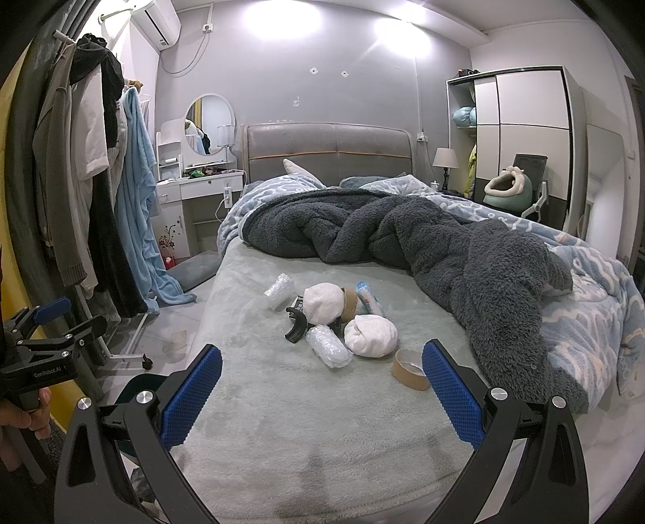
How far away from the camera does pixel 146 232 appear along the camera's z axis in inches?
42.94

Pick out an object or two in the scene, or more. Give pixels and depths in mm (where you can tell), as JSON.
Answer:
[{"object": "brown tape roll", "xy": [410, 370], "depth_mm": 256}, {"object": "blue patterned duvet", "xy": [585, 282]}, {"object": "grey-green bed", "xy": [282, 403], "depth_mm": 236}, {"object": "dark grey fleece blanket", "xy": [423, 242], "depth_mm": 454}, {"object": "blue-white tube", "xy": [369, 299], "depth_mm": 354}]

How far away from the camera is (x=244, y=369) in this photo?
0.283 m

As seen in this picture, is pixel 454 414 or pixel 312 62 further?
pixel 312 62

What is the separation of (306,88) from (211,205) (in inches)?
51.42

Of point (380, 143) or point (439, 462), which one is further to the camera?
point (380, 143)

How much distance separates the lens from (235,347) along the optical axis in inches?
12.73

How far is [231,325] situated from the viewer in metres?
0.375

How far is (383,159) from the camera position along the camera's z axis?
6.464 feet

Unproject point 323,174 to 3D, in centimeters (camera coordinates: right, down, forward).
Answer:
(1.0, -77.0, 186.2)

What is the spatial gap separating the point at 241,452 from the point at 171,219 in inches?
71.91

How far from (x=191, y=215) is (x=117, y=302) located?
1317 mm

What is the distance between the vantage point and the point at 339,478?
0.511 feet

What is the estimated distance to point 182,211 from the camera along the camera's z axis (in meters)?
1.578

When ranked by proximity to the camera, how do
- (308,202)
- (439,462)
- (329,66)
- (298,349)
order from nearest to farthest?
(439,462)
(298,349)
(308,202)
(329,66)

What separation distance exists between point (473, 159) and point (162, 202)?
2911 mm

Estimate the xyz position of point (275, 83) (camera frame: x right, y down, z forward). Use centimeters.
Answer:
(-39.8, -160.6, 163.9)

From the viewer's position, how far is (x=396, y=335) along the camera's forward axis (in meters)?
0.308
